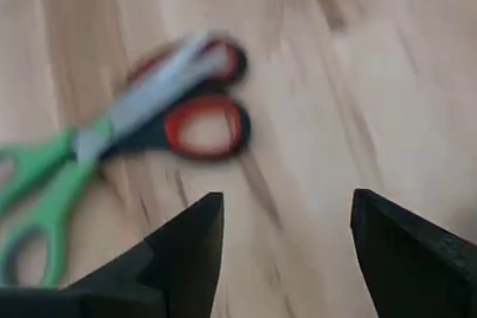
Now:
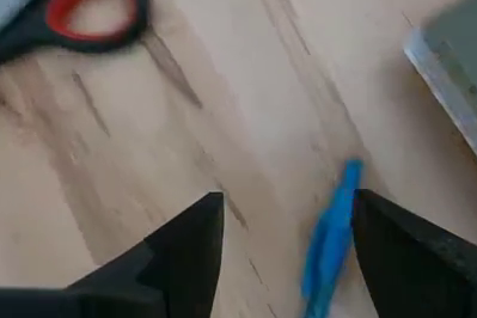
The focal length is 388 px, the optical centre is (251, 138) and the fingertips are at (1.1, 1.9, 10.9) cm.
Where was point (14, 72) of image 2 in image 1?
[130, 168]
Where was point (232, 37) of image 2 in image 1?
[317, 168]
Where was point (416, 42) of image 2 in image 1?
out of view
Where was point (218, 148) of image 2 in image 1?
[290, 268]
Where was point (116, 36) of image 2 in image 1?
[218, 151]
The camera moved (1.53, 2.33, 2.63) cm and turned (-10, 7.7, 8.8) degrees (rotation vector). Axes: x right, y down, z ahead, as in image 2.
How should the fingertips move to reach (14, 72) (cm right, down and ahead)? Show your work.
Match in image 1: (130, 168)
Lens distortion: small
With the camera's turn undone = (130, 168) rotated by (10, -7.7, -8.8) degrees = (72, 123)
Shift in x = 72 − 14 = 58 px
Pixels from centre = 72 − 251 = -179 px
Depth = (focal length × move right − pixels from centre × move ahead) / shift = (388 × 1.53 − (-179) × 2.63) / 58 = (593.64 − (-470.77)) / 58 = 1064.41 / 58 = 18.4 cm
Right of the camera ≈ -11.4 cm
Down from the camera ≈ -3.2 cm
Offset = (right, down, depth) − fingertips = (-11.4, -3.2, 18.4) − (1.1, 1.9, 10.9) = (-12.5, -5.1, 7.5) cm
Between the fingers? no
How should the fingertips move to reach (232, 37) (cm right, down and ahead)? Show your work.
Match in image 1: (317, 168)
Lens distortion: small
With the camera's turn undone = (317, 168) rotated by (10, -7.7, -8.8) degrees = (263, 94)
Shift in y = 94 − 37 = 57 px
Pixels from centre = 94 − 138 = -44 px
Depth = (focal length × move down − pixels from centre × move ahead) / shift = (388 × 2.33 − (-44) × 2.63) / 57 = (904.04 − (-115.72)) / 57 = 1019.76 / 57 = 17.9 cm
Right of the camera = (x − centre x) × depth / focal length = (232 − 251) × 17.9 / 388 = -0.9 cm
Down from the camera = (y − centre y) × depth / focal length = (37 − 138) × 17.9 / 388 = -4.7 cm
Offset = (right, down, depth) − fingertips = (-0.9, -4.7, 17.9) − (1.1, 1.9, 10.9) = (-2.0, -6.6, 7.0) cm
Between the fingers? no
